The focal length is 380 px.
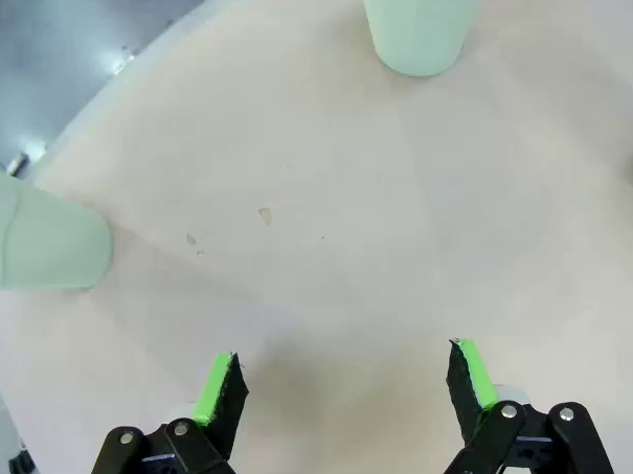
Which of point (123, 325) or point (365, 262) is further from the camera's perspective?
point (123, 325)

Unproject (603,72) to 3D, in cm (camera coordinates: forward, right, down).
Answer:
(22.8, 23.7, -13.7)

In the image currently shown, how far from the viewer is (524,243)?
0.740 feet

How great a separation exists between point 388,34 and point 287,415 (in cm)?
25.7

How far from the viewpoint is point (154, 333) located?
26.3 cm

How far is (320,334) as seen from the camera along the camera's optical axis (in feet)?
0.792

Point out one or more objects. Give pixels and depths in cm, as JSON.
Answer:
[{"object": "cup ahead", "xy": [419, 27], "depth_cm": 18.9}]

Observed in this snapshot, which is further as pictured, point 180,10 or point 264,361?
point 180,10

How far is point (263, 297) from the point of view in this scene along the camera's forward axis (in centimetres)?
25.2

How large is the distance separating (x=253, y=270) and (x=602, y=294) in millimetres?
246

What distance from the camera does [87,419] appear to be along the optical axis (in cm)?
26.4

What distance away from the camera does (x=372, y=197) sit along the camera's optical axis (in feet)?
0.816

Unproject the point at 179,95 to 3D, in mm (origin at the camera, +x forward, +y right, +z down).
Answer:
(291, -115, -119)

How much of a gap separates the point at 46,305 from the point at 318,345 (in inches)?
10.17

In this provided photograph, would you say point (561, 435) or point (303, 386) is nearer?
point (561, 435)

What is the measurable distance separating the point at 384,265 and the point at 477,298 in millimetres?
65

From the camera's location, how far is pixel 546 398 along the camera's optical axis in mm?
207

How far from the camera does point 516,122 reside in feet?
0.780
